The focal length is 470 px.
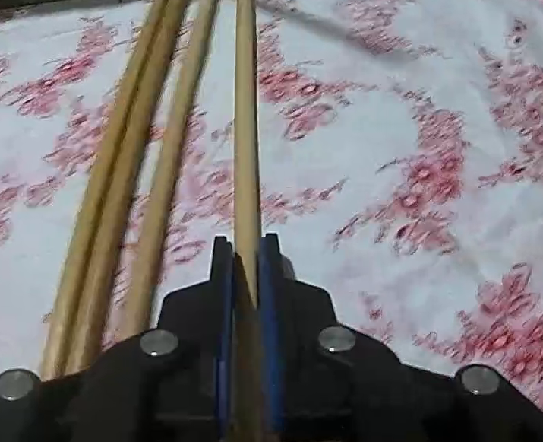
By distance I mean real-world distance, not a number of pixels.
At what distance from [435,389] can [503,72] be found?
146 mm

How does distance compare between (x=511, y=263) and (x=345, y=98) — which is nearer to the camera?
(x=511, y=263)

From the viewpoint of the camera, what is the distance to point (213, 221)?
14.2cm

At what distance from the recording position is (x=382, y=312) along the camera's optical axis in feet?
0.41

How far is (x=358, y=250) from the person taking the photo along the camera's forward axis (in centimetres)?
13.6

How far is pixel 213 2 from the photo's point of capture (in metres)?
0.20

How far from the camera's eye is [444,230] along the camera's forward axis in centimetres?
13.7

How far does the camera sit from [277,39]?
0.598 feet

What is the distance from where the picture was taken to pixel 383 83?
16.8cm

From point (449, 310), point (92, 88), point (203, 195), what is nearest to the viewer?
point (449, 310)

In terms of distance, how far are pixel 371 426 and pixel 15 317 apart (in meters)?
0.11

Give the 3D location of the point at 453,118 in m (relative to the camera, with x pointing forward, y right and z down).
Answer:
(0.158, 0.067, -0.035)

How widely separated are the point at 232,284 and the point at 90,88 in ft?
0.37

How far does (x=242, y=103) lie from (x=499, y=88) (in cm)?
10.2

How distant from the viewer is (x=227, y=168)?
0.15 m

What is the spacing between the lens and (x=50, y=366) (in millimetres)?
118

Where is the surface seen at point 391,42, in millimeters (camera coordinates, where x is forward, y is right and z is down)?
(180, 51, -72)

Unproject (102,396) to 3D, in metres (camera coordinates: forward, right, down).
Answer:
(0.067, -0.026, 0.029)

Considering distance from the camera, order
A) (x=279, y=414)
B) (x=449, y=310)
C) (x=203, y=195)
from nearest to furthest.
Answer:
(x=279, y=414)
(x=449, y=310)
(x=203, y=195)

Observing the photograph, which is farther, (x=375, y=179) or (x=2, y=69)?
(x=2, y=69)

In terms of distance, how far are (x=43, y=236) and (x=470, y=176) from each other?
142 millimetres

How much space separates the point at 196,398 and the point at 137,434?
0.042ft
